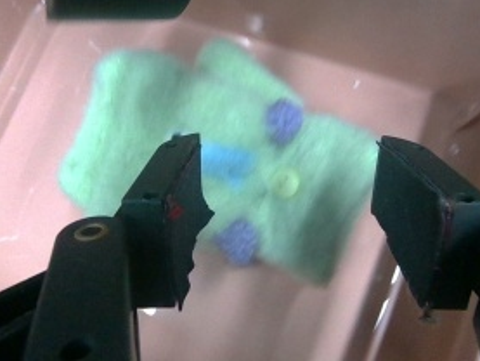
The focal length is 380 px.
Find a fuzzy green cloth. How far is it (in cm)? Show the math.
Location: (288, 160)
Endpoints: (88, 103), (364, 198)
Span in pixels = sqrt((364 - 88)**2 + (198 - 103)**2) = 292 px
Real span ~ 10.9 cm
Depth = focal length * real span / span in pixels = 380 * 10.9 / 292 = 14.2 cm
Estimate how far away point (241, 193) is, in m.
0.140
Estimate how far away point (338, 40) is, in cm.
16.3
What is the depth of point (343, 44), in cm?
16.4
